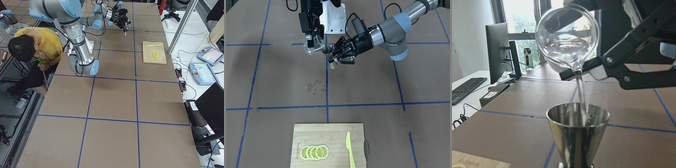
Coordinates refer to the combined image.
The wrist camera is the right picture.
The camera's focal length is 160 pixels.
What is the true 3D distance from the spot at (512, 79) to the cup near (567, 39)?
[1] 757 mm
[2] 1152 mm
[2] 1152 mm

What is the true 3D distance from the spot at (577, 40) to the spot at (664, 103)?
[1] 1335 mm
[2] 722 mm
[2] 722 mm

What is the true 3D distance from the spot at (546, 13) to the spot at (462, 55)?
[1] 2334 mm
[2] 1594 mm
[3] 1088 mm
[1] 2334 mm

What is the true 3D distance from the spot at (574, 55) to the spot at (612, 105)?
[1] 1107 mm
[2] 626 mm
[2] 626 mm

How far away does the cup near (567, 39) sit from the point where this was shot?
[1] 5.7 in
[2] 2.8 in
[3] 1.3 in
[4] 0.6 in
[1] 5.7 in

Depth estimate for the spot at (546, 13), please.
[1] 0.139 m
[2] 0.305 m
[1] 0.139 m

